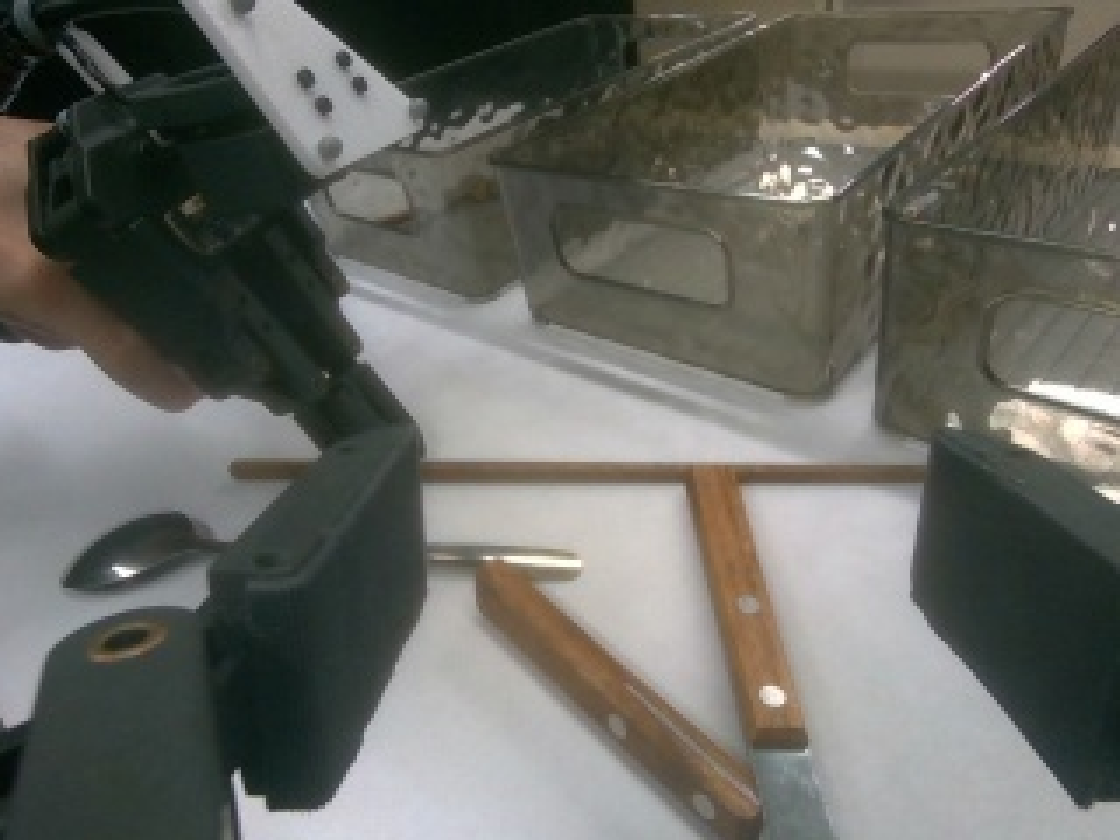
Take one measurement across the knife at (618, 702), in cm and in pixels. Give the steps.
Physical size ≈ 1.4 cm
Endpoints: (599, 722), (641, 679)
Apparent size = sqrt((641 - 599)^2 + (722 - 679)^2) = 60 px
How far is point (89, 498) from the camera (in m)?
0.30
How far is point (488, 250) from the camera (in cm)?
37.1
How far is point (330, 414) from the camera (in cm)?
25.2
